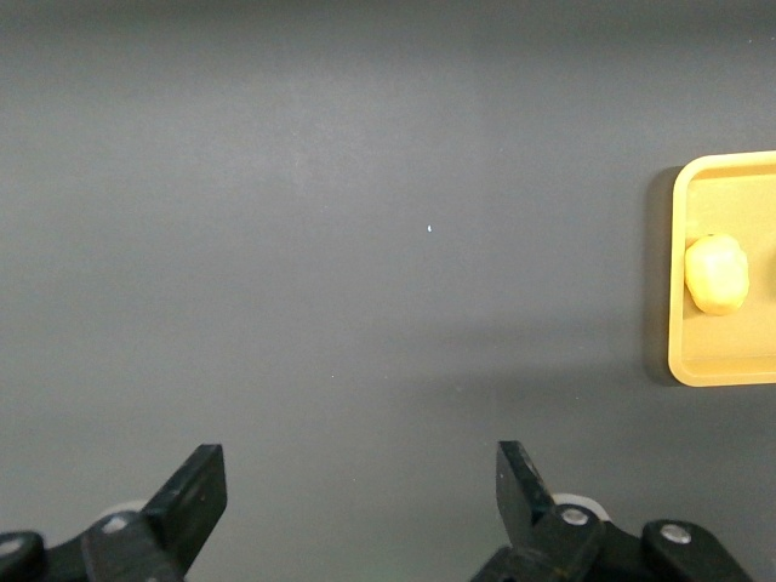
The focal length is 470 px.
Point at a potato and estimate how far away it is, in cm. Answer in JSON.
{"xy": [718, 272], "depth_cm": 49.7}
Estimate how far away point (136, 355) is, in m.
0.602
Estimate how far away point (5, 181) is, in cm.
57.0
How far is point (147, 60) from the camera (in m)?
0.538
